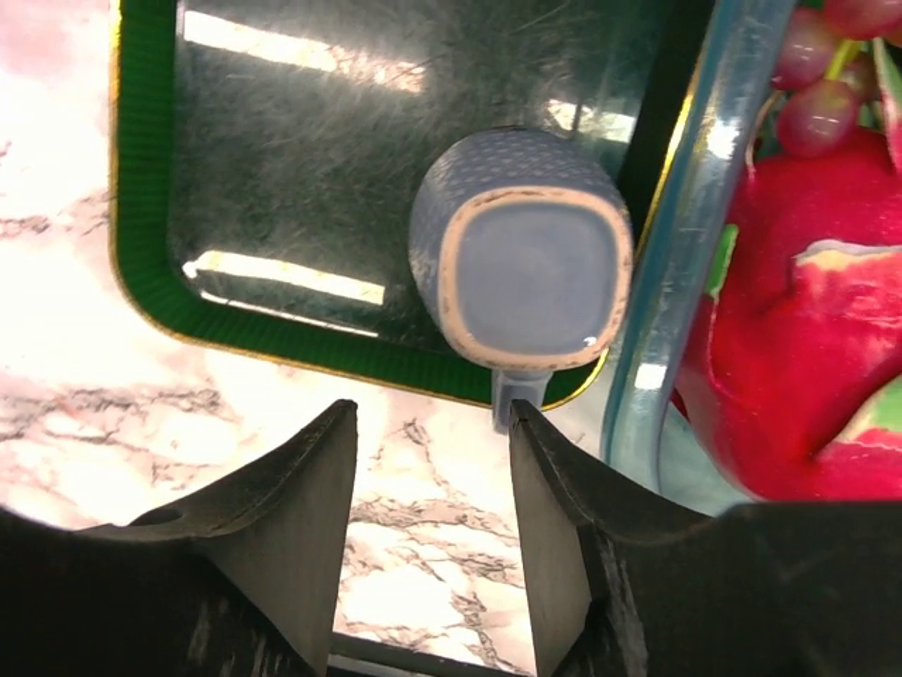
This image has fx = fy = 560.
In image coordinates, the dark green tray at (606,50) lies on the following side of the gripper: right.
toward the dark green tray at (606,50), the camera-relative depth direction for the small blue-grey mug: farther
In image terms, the vertical direction the small blue-grey mug must move to reach the dark green tray at (606,50) is up.
Horizontal side of the fingertips where the small blue-grey mug appears: right
